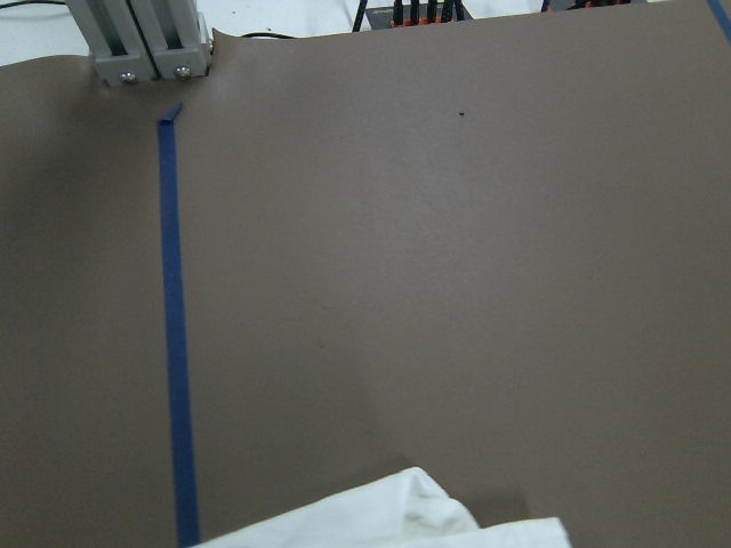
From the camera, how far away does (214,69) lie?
34.6cm

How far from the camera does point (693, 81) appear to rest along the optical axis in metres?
0.36

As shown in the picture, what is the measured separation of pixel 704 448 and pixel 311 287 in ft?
0.72

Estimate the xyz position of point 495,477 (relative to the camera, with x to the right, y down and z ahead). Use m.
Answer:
(0.063, 0.101, 0.258)

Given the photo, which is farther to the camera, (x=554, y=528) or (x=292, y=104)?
(x=292, y=104)

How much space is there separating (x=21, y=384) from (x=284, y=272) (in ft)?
0.47

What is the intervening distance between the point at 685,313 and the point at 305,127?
0.818 feet

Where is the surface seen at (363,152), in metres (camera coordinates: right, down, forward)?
(-0.002, -0.075, 0.328)

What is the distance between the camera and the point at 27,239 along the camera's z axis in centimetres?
29.4

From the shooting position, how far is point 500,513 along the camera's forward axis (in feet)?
0.83

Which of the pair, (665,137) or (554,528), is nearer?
(554,528)

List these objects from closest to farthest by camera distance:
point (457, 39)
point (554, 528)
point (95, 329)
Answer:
point (554, 528)
point (95, 329)
point (457, 39)

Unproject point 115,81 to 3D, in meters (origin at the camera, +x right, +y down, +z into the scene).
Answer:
(-0.157, -0.119, 0.329)

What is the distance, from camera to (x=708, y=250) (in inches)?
12.34

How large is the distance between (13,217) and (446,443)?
0.27 m

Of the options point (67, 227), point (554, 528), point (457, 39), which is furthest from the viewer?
point (457, 39)

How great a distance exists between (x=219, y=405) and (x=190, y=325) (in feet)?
0.15

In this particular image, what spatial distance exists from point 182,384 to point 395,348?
11.1cm

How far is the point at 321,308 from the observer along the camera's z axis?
0.29 m

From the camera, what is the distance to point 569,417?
0.890ft

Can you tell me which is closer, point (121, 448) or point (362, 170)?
point (121, 448)

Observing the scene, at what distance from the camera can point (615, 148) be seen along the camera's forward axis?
339 millimetres

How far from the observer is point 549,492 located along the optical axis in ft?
0.84
